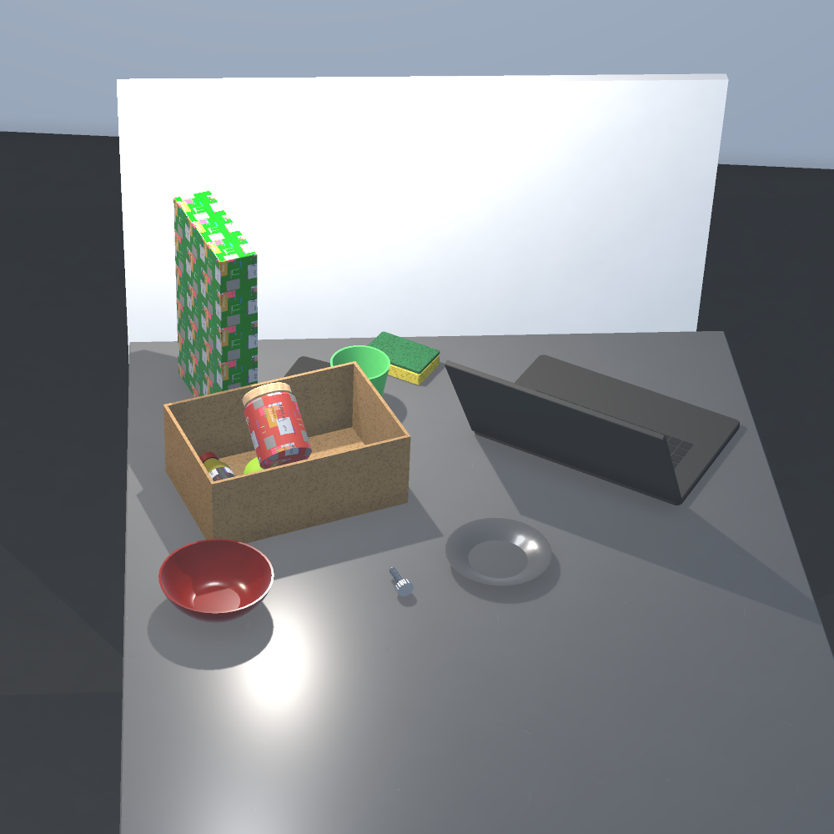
Q1. What distance is the laptop at <594, 431> from the camera at?
A) 1.62 m
B) 2.33 m
C) 4.81 m
D) 3.35 m
A1. D

Q2. Which one is more in the foreground, the jar at <275, 425> or point <120, 555>?
A) point <120, 555>
B) the jar at <275, 425>
A2. B

Q3. I want the one farther from the camera, the plate at <498, 551> or point <82, 753>.
A) point <82, 753>
B) the plate at <498, 551>
A3. A

Q4. In terms of distance from the camera, by what margin does point <494, 329> exceed point <469, 772>?
A) 1.05 m
B) 0.65 m
C) 1.69 m
D) 0.41 m
A4. A

Q5. The bowl at <216, 580> is how far from the camera?
A) 3.27 m
B) 1.62 m
A5. A

Q6. Next: depth of point <147, 293> minus depth of point <349, 620>.
A) 0.16 m
B) 0.72 m
C) 0.34 m
A6. B

Q7. Work out how far point <507, 620> is from the camera's viewpoint.
A) 3.23 m
B) 5.51 m
A7. A

